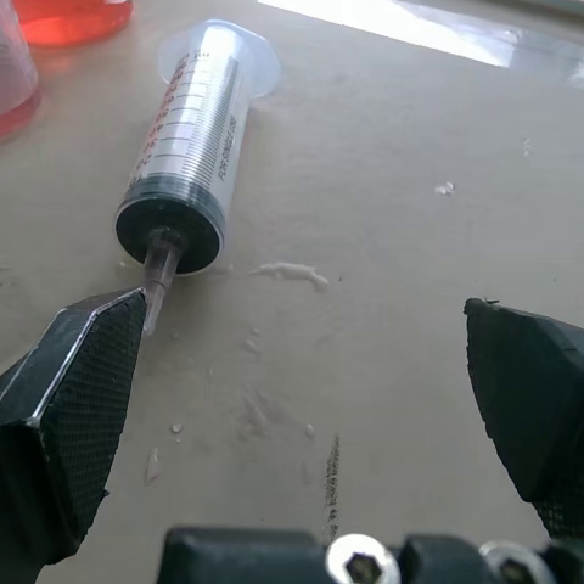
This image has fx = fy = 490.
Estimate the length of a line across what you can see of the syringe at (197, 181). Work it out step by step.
Real size ≈ 3.5 cm
Endpoints: (137, 161), (232, 193)
Size in pixels = sqrt((232 - 137)^2 + (193 - 161)^2) = 100 px
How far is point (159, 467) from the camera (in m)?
0.129
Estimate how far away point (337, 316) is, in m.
0.162
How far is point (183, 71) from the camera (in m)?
0.206
